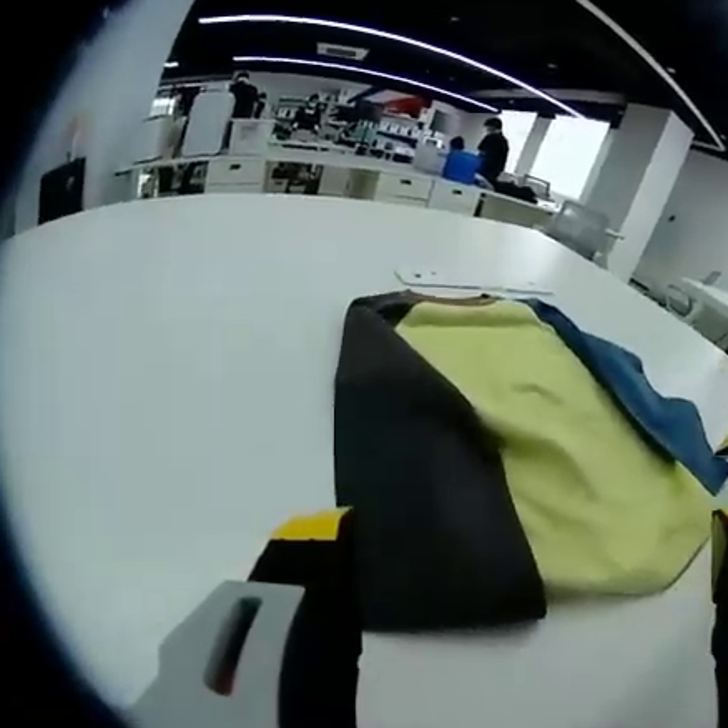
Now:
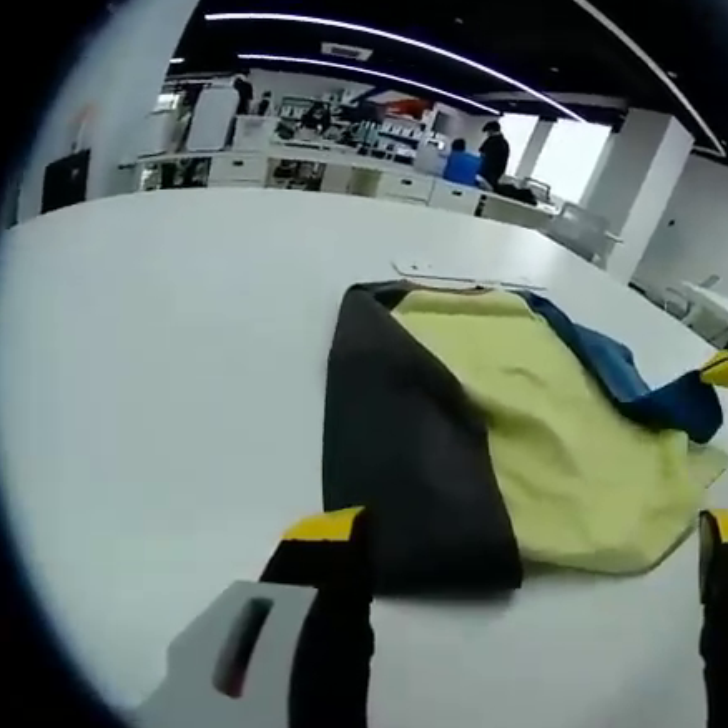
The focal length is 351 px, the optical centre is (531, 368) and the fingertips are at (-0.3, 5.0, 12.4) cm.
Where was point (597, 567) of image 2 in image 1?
[616, 590]
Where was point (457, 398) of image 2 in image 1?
[468, 420]
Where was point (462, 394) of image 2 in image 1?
[473, 416]
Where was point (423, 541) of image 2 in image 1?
[445, 575]
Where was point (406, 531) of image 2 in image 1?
[427, 565]
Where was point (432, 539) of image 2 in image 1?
[455, 573]
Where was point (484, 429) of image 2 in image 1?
[497, 452]
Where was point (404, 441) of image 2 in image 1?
[418, 469]
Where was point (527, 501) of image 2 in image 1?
[545, 528]
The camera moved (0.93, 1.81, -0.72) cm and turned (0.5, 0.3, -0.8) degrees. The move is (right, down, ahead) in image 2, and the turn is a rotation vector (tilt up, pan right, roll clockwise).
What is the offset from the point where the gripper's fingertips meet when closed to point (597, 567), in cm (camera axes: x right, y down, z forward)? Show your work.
Same point in image 1: (616, 590)
Lens distortion: too large to triangulate
Depth ≈ 18.2 cm
Right of the camera ≈ 4.0 cm
Down from the camera ≈ 11.9 cm
Offset = (right, down, depth) − fingertips = (4.0, 11.9, 18.2) − (-0.3, 5.0, 12.4) = (4.3, 6.9, 5.8) cm
Would the fingertips close on that exact spot? no
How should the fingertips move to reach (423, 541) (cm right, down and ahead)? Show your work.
Same point in image 1: (445, 575)
Lens distortion: too large to triangulate
Depth ≈ 15.0 cm
Right of the camera ≈ -5.3 cm
Down from the camera ≈ 8.4 cm
Offset = (right, down, depth) − fingertips = (-5.3, 8.4, 15.0) − (-0.3, 5.0, 12.4) = (-5.0, 3.4, 2.6) cm
Would the fingertips close on that exact spot? no
